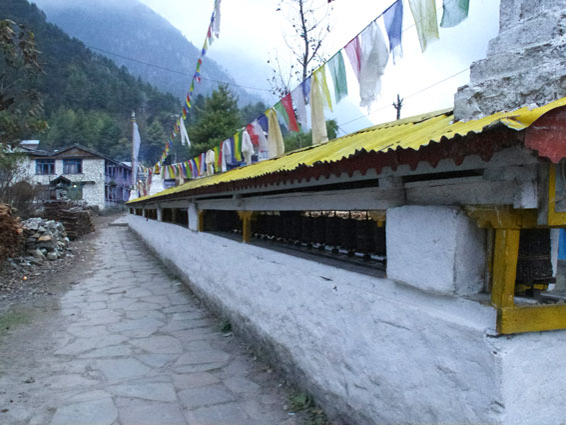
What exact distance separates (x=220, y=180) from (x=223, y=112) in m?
32.2

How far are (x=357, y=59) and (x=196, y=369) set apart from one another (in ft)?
11.9

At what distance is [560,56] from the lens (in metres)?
1.92

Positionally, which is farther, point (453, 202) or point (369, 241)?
point (369, 241)

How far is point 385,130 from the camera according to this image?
354 centimetres

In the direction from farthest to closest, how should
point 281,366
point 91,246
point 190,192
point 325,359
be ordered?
point 91,246
point 190,192
point 281,366
point 325,359

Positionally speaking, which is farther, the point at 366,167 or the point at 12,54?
the point at 12,54

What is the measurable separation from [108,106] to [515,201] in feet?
280

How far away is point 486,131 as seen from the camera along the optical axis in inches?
61.2

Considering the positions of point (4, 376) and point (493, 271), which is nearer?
point (493, 271)

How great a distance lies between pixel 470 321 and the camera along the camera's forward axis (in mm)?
2075

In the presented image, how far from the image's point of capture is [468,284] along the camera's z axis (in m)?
2.15

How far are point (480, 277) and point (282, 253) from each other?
233 centimetres

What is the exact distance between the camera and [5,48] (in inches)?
443

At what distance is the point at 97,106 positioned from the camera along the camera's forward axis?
77535 millimetres

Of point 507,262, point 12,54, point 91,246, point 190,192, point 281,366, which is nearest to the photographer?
point 507,262

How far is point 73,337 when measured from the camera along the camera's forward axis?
569 centimetres

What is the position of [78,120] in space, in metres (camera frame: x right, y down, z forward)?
(-33.10, -14.88, 68.56)

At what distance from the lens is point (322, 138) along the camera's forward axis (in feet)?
17.7

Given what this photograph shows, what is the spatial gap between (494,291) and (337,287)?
136 centimetres

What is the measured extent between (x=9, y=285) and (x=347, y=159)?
8.68 m

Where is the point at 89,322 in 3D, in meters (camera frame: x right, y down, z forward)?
(-2.93, 1.66, 6.41)

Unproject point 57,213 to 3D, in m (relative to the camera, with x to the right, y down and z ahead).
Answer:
(-9.92, 0.04, 18.66)
